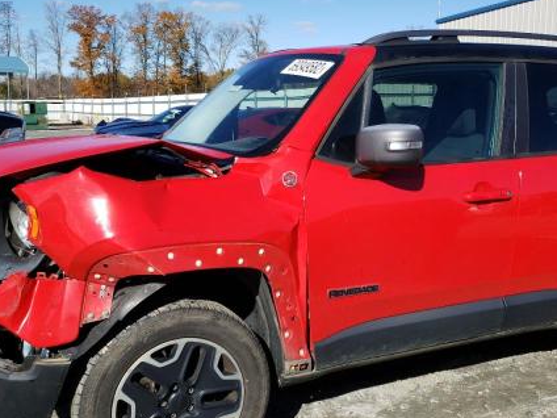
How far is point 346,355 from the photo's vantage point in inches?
117

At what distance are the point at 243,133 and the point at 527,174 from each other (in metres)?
1.47

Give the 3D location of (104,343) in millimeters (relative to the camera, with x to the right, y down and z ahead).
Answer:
(-668, 518, 2547)

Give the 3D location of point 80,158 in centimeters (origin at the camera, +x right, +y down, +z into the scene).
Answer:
(-76, -20, 257)

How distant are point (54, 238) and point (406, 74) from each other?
1.82 m

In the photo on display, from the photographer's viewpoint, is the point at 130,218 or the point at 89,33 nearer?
the point at 130,218

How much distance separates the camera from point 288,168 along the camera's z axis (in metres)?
2.82

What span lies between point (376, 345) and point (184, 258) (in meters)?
1.06

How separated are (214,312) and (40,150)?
102cm

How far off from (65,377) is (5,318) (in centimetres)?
31

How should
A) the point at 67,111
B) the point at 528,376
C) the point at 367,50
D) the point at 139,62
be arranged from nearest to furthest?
the point at 367,50 < the point at 528,376 < the point at 67,111 < the point at 139,62

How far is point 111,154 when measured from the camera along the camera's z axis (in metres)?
2.65

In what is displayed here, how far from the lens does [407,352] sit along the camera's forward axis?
10.4 feet

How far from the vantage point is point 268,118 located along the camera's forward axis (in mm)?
3248

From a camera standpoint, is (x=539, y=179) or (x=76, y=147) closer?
(x=76, y=147)

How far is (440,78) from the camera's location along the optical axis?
3.31 meters

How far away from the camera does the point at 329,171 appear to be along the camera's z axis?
287cm

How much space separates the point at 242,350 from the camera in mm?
2715

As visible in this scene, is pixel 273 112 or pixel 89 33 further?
pixel 89 33

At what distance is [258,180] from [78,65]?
221 feet

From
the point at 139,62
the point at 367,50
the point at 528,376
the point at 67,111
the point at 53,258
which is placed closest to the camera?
the point at 53,258

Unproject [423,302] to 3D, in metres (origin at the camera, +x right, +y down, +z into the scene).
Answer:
(0.70, 0.45, 3.11)

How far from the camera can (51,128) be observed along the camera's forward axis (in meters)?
38.9
